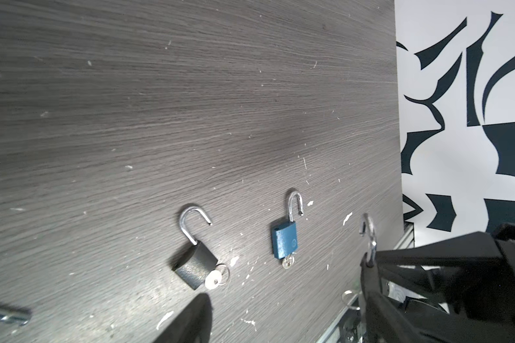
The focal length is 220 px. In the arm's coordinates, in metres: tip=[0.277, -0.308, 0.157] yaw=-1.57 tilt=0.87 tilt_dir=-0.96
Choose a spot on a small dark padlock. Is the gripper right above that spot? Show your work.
Small dark padlock: at (196, 264)
Where the gripper would land: (171, 242)
Gap right in the picture: about 0.017 m
Gap up in the picture: about -0.020 m
Picture right, in the arm's axes = (cos(yaw), sin(yaw)) = (cos(-1.57), sin(-1.57)) = (0.001, -1.000)
Picture up, in the arm's axes = (-sin(yaw), cos(yaw)) = (1.000, 0.001)
Move = gap right * picture right + gap up * picture up = 0.017 * (0.001, -1.000) + (-0.020) * (1.000, 0.001) = (-0.020, -0.017) m
Target = tip + move = (0.277, -0.308) + (-0.020, -0.017) = (0.257, -0.325) m
Length of the move = sqrt((-0.020)^2 + (-0.017)^2) = 0.026 m
Lined up (within 0.02 m)? 0.026 >= 0.02, so no
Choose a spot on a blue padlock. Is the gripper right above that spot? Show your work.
Blue padlock: at (283, 231)
Where the gripper would land: (171, 242)
Gap right in the picture: about 0.125 m
Gap up in the picture: about -0.009 m, after correcting for the viewing angle (in raw pixels, the point is above the landing spot)
Picture right, in the arm's axes = (cos(yaw), sin(yaw)) = (cos(-1.57), sin(-1.57)) = (0.001, -1.000)
Picture up, in the arm's axes = (-sin(yaw), cos(yaw)) = (1.000, 0.001)
Move = gap right * picture right + gap up * picture up = 0.125 * (0.001, -1.000) + (-0.009) * (1.000, 0.001) = (-0.009, -0.125) m
Target = tip + move = (0.277, -0.308) + (-0.009, -0.125) = (0.268, -0.433) m
Length of the move = sqrt((-0.009)^2 + (-0.125)^2) = 0.125 m
Lined up (within 0.02 m)? 0.125 >= 0.02, so no
